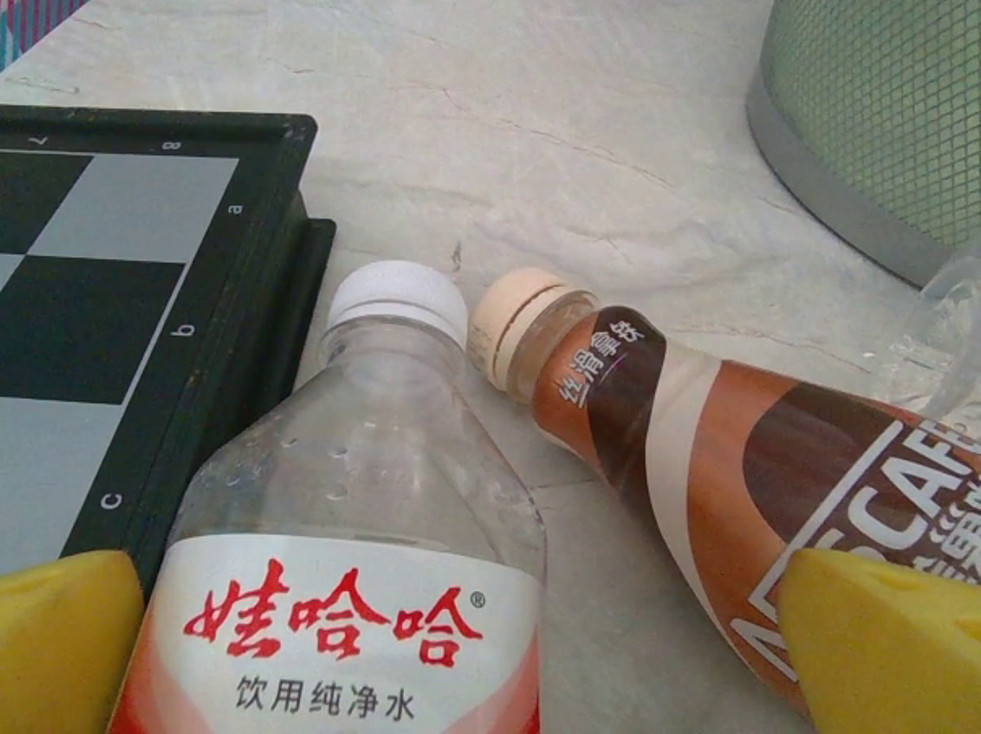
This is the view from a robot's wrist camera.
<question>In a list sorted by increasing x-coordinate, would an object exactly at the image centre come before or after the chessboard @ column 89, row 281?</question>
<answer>after</answer>
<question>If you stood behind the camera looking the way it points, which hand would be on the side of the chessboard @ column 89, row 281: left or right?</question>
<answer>left</answer>
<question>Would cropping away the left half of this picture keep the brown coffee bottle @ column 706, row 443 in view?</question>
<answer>yes</answer>
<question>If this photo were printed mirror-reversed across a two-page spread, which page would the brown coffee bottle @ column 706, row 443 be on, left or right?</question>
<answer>left</answer>
